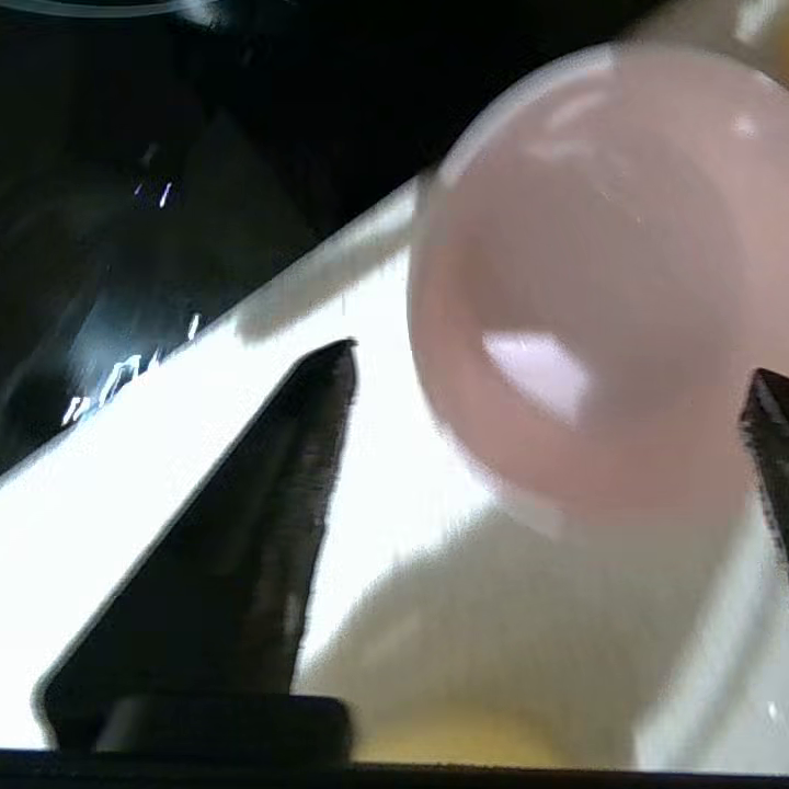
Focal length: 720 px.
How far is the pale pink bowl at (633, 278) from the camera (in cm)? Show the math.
Physical span ≈ 15.6 cm
Endpoints: (484, 467), (783, 90)
Span in the image = √((783 - 484)² + (467 - 90)²) = 481 px
Distance from the camera = focal length × physical span / span in the image = 720 × 15.6 / 481 = 23.4 cm
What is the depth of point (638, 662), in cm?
28.9
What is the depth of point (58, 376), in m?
0.244
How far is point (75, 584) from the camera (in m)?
0.246
